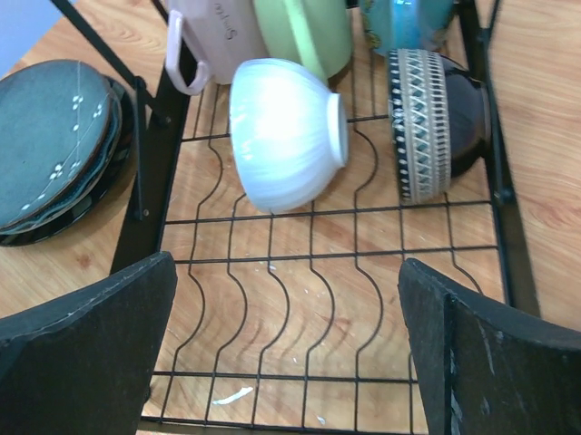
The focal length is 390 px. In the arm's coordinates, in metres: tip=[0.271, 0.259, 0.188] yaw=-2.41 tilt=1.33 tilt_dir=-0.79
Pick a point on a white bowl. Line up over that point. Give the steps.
White bowl: at (287, 111)
Spot straight below the gripper: (347, 333)
Offset right in the picture: about -0.015 m
Offset up in the picture: about 0.121 m
Picture right, in the arm's axes = (cos(yaw), sin(yaw)) = (cos(-2.41), sin(-2.41)) = (-0.744, -0.668)
Picture up, in the arm's axes = (-sin(yaw), cos(yaw)) = (0.668, -0.744)
Move = offset right * picture right + offset up * picture up = -0.015 * (-0.744, -0.668) + 0.121 * (0.668, -0.744) = (0.092, -0.080) m
New position = tip + move = (0.271, 0.259) + (0.092, -0.080) = (0.363, 0.179) m
Distance to move = sqrt(0.092^2 + (-0.080)^2) = 0.122 m
Lined up before moving (within 0.02 m)? 0.122 >= 0.02, so no
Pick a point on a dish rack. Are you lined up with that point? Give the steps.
Dish rack: at (284, 360)
Spot straight below the gripper: (347, 333)
Offset right in the picture: about -0.050 m
Offset up in the picture: about -0.018 m
Picture right, in the arm's axes = (cos(yaw), sin(yaw)) = (cos(-2.41), sin(-2.41)) = (-0.744, -0.668)
Picture up, in the arm's axes = (-sin(yaw), cos(yaw)) = (0.668, -0.744)
Move = offset right * picture right + offset up * picture up = -0.050 * (-0.744, -0.668) + (-0.018) * (0.668, -0.744) = (0.025, 0.047) m
New position = tip + move = (0.271, 0.259) + (0.025, 0.047) = (0.296, 0.306) m
Distance to move = sqrt(0.025^2 + 0.047^2) = 0.053 m
Lined up (within 0.02 m)? 0.053 >= 0.02, so no
